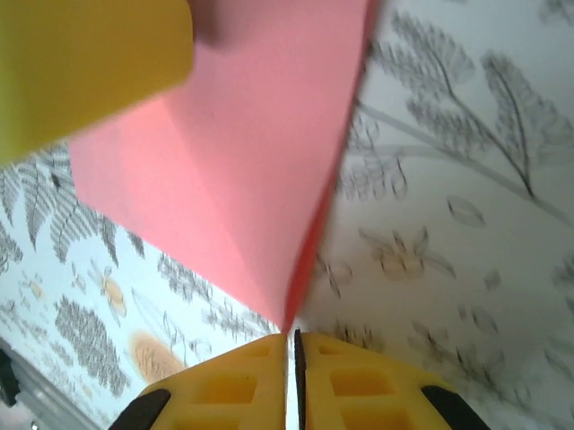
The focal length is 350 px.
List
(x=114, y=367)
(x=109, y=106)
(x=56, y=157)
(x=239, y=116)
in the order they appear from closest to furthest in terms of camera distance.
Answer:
(x=109, y=106)
(x=239, y=116)
(x=56, y=157)
(x=114, y=367)

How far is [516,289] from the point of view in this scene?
0.064 m

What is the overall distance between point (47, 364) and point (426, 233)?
272mm

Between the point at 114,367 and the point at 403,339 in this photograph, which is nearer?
the point at 403,339

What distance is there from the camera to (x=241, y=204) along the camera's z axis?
8.8 centimetres

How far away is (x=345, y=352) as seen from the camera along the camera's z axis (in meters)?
0.076

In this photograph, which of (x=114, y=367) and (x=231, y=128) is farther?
(x=114, y=367)

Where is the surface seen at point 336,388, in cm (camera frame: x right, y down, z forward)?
(1.0, 3.5, 7.1)

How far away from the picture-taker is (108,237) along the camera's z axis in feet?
0.424

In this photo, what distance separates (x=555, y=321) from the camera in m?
0.062

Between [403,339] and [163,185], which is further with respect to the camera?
[163,185]

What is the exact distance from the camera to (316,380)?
65mm

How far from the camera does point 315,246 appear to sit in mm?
82

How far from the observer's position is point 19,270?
0.191m

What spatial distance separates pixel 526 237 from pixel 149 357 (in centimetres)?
14.9

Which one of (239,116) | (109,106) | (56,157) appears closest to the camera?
(109,106)

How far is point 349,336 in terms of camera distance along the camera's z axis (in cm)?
8.8

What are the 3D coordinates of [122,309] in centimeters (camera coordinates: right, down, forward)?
(-7.0, 4.0, 14.6)

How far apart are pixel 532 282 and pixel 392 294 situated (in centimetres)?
2.6

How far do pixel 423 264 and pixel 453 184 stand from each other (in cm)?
1.8

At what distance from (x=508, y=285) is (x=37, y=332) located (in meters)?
0.261

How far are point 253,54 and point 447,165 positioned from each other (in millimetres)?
44

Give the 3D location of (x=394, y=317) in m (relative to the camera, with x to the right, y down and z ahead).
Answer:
(0.024, 0.023, 0.079)
